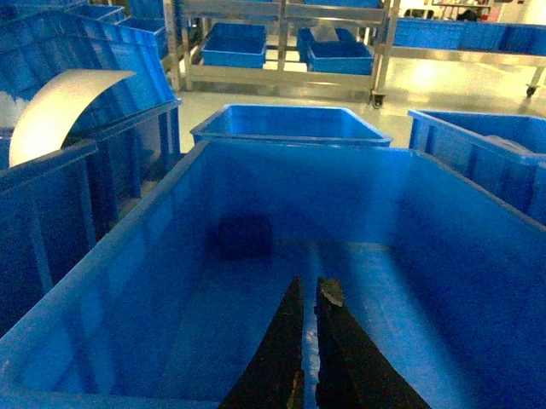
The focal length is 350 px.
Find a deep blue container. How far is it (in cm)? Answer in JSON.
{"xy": [311, 125], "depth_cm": 92.7}
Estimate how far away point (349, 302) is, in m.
0.427
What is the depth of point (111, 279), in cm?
20.3
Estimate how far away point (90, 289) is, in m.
0.180
